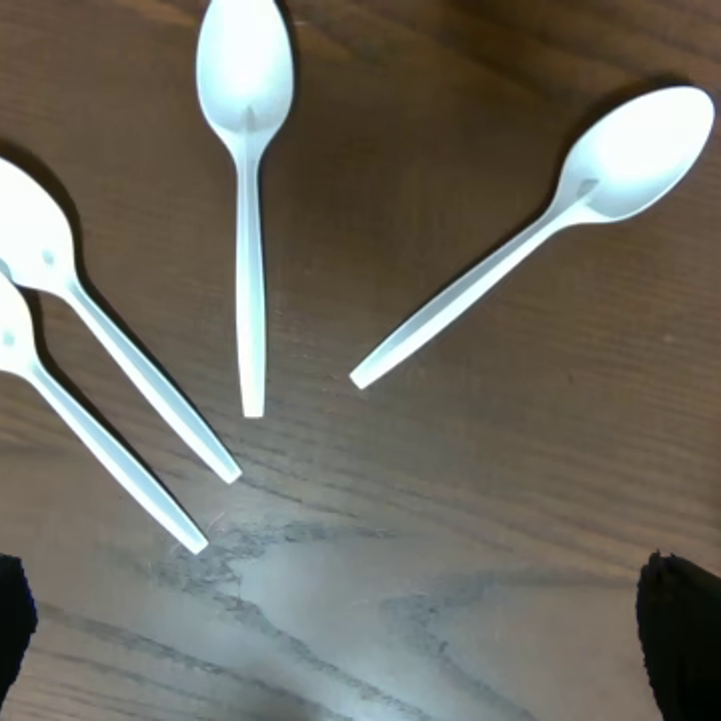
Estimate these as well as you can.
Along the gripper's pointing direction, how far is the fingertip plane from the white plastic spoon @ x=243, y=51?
Looks like 20.4 cm.

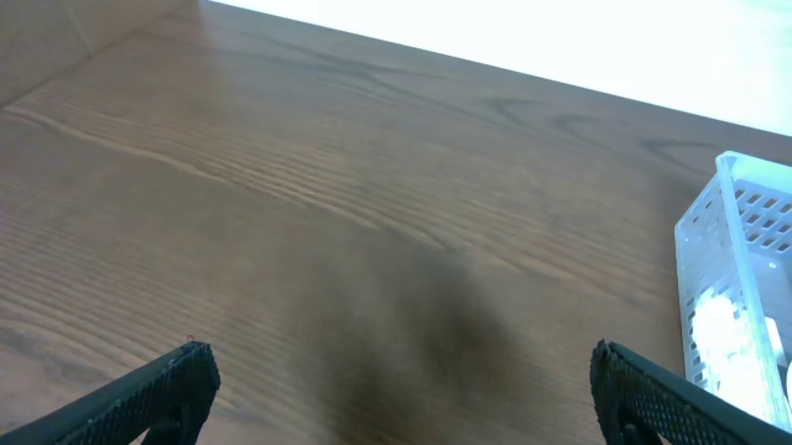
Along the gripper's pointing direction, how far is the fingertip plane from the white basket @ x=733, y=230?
Looks like 19.0 cm.

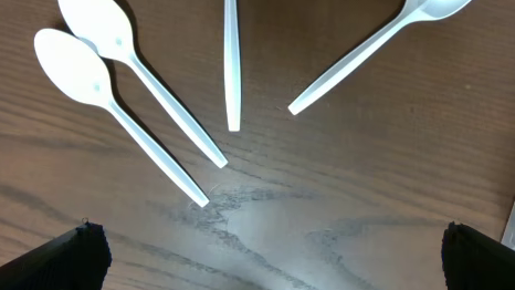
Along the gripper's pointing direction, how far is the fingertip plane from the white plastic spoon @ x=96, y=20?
Looks like 18.4 cm.

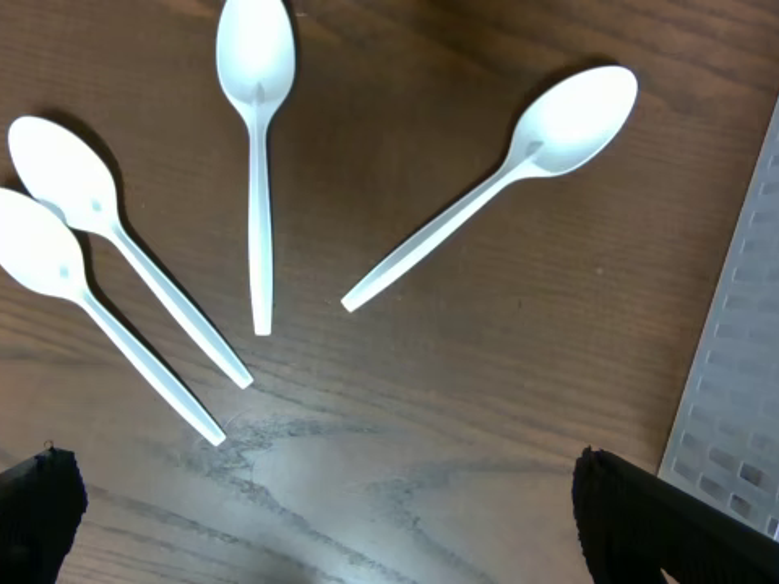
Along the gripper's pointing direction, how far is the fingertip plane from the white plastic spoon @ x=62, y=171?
Looks like 18.4 cm.

